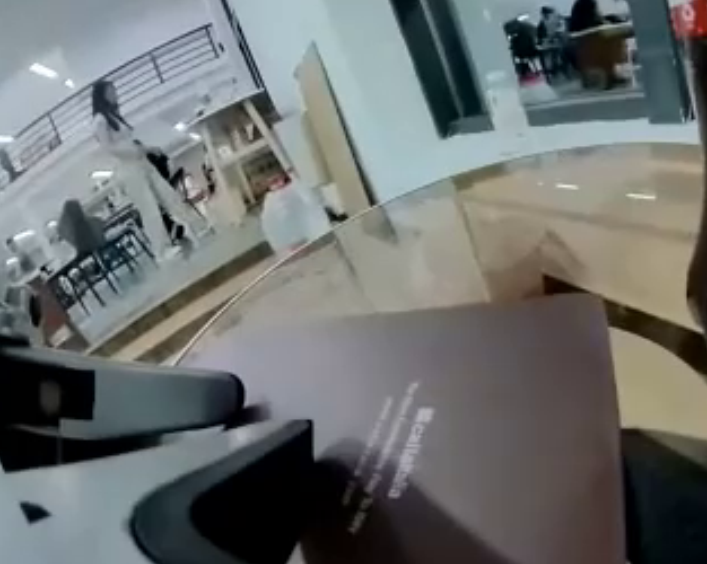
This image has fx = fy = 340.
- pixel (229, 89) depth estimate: 252.3 inches
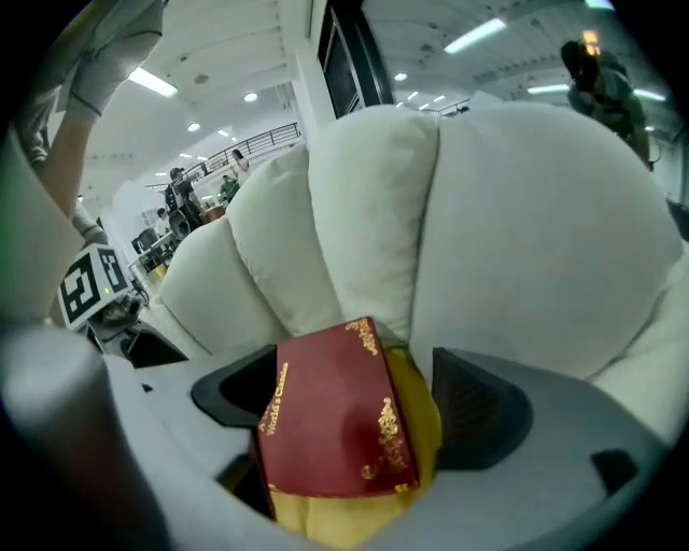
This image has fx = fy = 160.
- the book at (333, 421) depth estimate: 4.6 inches
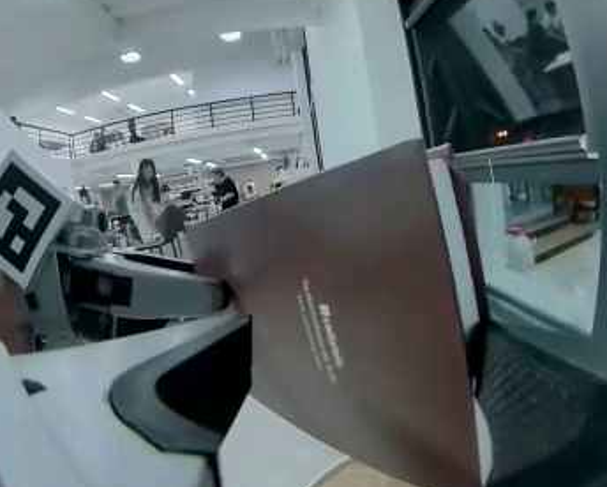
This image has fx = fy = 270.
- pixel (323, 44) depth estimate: 75.2 inches
